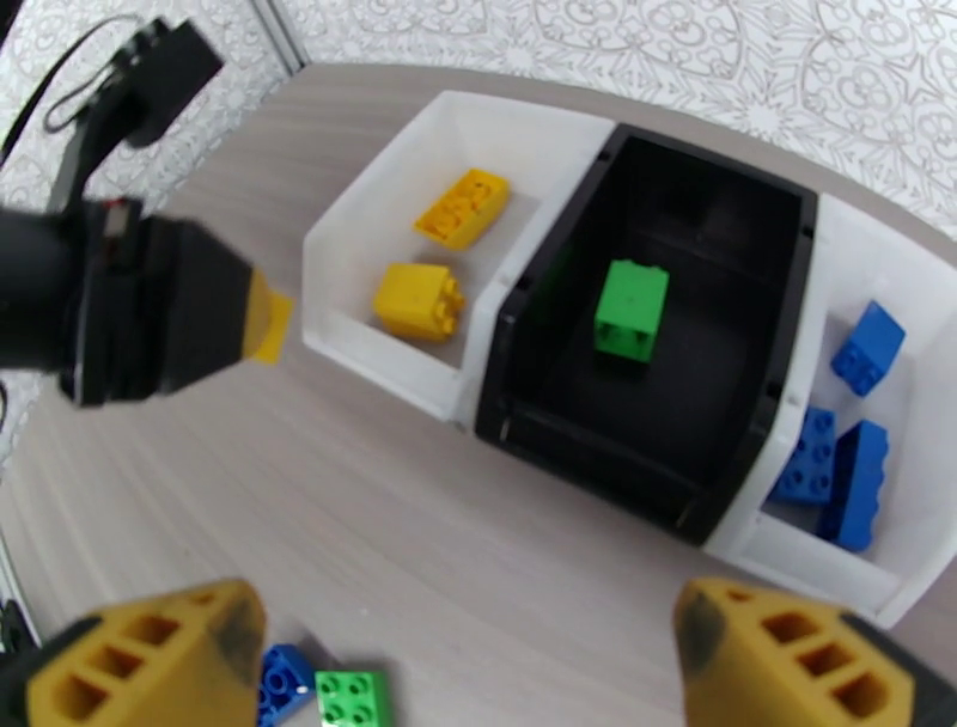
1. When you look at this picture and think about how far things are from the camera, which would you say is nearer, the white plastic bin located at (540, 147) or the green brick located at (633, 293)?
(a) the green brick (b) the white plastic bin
a
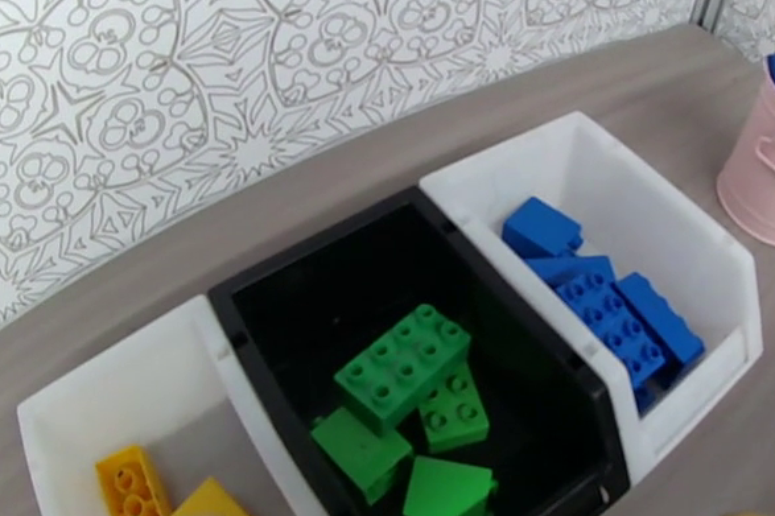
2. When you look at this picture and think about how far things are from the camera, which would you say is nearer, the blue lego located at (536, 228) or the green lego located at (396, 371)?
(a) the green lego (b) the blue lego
a
